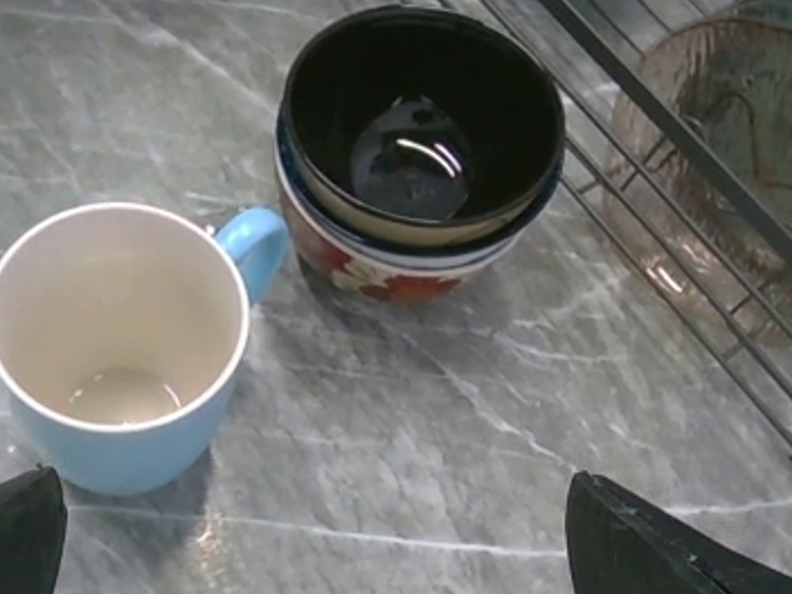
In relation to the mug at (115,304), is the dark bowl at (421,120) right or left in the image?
Right
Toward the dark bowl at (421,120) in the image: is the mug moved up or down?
Up
